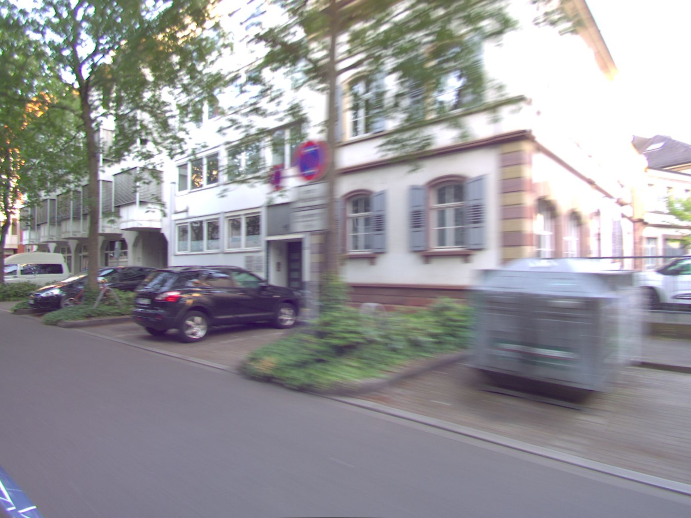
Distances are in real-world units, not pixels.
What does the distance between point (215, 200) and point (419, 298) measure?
10.7 m

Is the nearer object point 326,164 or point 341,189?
point 326,164

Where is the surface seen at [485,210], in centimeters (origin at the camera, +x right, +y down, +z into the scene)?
(345, -118, 1074)

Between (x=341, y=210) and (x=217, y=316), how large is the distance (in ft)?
19.3

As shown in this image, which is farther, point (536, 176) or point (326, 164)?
point (536, 176)

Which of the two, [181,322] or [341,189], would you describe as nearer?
[181,322]

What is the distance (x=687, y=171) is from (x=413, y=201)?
3321 centimetres

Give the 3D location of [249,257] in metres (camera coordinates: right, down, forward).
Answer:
(-3.79, -0.04, 16.96)

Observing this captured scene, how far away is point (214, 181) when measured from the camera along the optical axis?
19.9m

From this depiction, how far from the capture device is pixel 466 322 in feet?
25.8

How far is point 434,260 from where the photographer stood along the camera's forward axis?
11.7m

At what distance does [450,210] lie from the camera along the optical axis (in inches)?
456

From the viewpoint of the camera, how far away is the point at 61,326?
1138 centimetres

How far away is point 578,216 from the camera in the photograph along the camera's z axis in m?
15.0

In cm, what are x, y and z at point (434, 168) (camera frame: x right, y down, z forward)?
(241, -238, 1176)

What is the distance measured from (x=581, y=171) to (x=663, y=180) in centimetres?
2271

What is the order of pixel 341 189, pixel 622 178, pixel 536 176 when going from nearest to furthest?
pixel 536 176
pixel 341 189
pixel 622 178

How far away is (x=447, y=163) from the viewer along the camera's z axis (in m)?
11.5

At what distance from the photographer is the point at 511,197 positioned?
33.9 feet

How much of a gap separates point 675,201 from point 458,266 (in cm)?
2711

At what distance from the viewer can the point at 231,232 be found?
18474 millimetres

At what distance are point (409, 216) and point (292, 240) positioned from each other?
17.7 ft

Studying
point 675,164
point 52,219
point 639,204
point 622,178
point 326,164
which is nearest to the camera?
point 326,164
